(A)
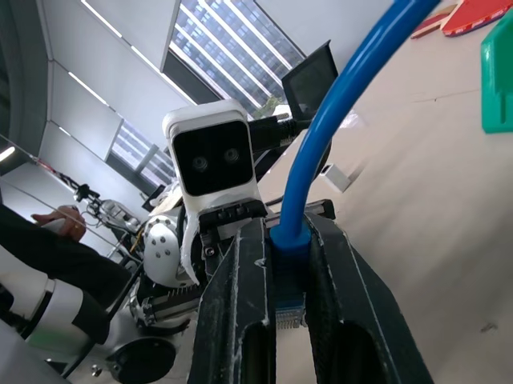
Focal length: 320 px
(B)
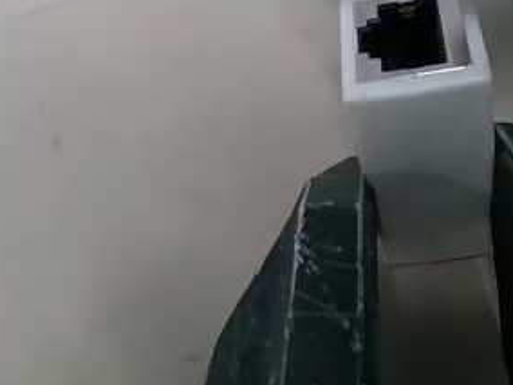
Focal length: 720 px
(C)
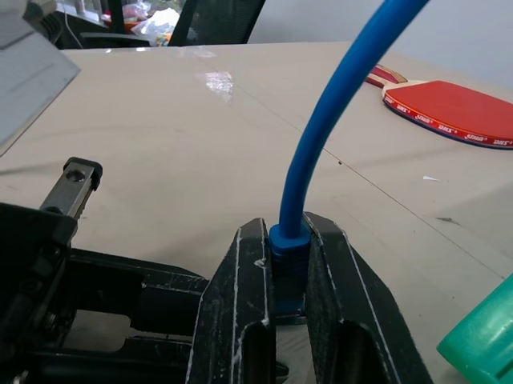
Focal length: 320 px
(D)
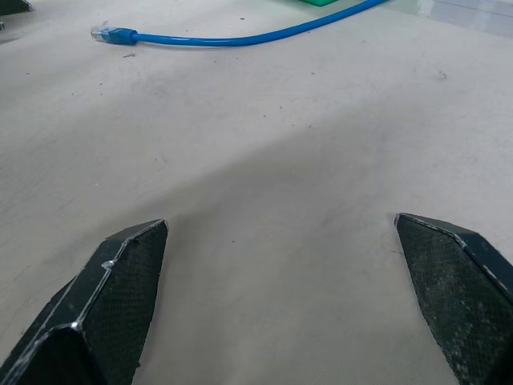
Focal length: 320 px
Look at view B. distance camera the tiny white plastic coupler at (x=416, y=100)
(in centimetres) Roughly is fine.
About 8 cm.
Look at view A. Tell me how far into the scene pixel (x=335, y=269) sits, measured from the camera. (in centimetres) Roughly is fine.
7 cm or so.
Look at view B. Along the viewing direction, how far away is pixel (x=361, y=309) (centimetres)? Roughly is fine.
Depth: 6 cm.
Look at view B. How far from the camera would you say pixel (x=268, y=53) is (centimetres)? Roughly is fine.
Somewhere near 14 cm.
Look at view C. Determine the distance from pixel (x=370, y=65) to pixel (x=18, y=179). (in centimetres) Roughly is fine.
~21 cm
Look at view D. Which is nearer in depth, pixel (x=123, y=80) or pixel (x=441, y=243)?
Pixel (x=441, y=243) sits closer.
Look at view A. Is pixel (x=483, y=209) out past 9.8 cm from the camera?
Yep.
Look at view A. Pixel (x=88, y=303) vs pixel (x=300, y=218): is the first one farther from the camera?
Yep.
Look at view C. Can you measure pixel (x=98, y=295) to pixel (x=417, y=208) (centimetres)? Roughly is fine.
Just about 19 cm.
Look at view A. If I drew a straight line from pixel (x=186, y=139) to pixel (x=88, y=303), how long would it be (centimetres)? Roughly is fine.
They're about 23 cm apart.
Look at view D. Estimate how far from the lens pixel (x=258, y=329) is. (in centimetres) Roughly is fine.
9 cm, roughly.
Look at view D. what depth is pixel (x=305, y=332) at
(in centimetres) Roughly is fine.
Maybe 9 cm.
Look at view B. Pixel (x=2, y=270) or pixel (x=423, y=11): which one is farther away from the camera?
It would be pixel (x=2, y=270).
